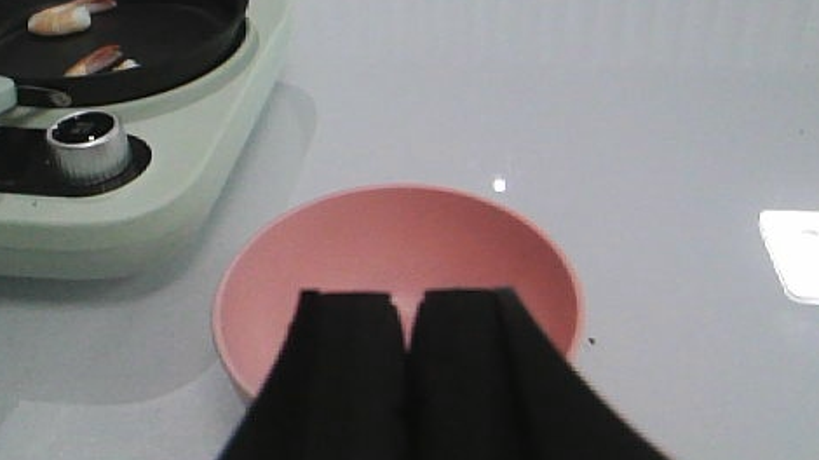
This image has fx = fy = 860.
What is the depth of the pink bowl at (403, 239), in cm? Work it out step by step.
Real size ≈ 14.4 cm
Edges: (214, 304), (565, 257)
Apparent size = √((565 - 214)² + (304 - 257)²) = 354 px
Depth = focal length × real size / apparent size = 860 × 14.4 / 354 = 35.0 cm
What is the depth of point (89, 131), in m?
0.384
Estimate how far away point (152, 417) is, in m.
0.351
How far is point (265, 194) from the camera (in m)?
0.472
